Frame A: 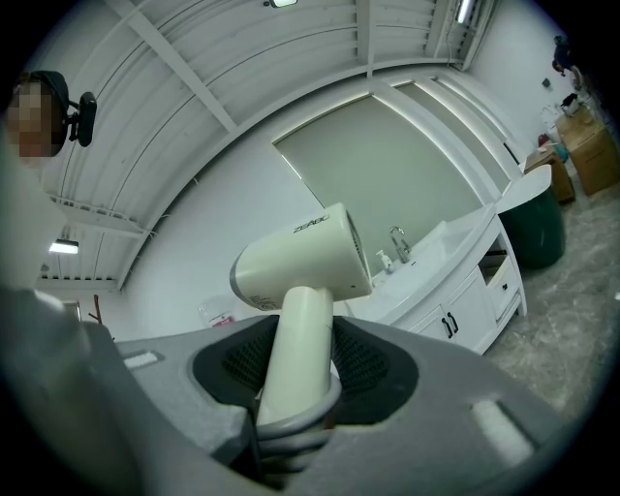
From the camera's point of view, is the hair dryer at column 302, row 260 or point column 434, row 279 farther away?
Point column 434, row 279
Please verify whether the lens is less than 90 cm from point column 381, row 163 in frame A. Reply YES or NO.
NO
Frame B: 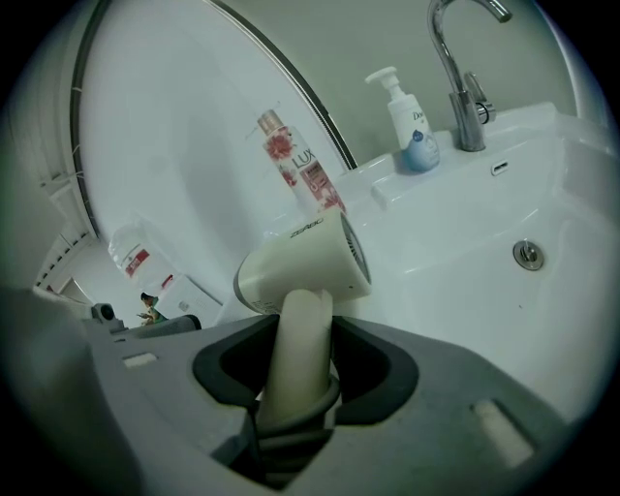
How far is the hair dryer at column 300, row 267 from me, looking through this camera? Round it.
About 9 cm
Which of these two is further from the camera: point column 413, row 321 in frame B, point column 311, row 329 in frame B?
Point column 413, row 321 in frame B
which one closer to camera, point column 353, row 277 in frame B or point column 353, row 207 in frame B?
Point column 353, row 277 in frame B
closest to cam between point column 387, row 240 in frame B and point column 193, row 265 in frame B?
Point column 387, row 240 in frame B
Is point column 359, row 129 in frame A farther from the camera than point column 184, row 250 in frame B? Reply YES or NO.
YES
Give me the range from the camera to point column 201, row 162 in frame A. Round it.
About 127 cm
